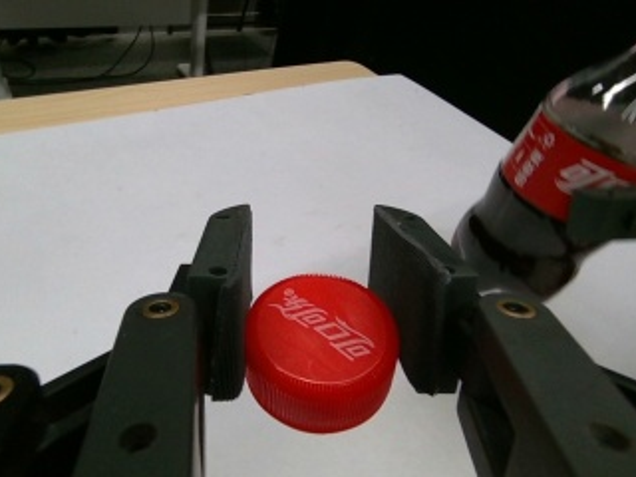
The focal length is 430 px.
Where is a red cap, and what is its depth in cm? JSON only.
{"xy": [320, 328], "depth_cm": 8.4}
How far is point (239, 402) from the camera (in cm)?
24.8
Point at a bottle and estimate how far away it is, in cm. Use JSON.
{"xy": [611, 134], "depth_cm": 16.5}
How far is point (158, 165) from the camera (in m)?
0.388
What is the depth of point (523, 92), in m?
0.956
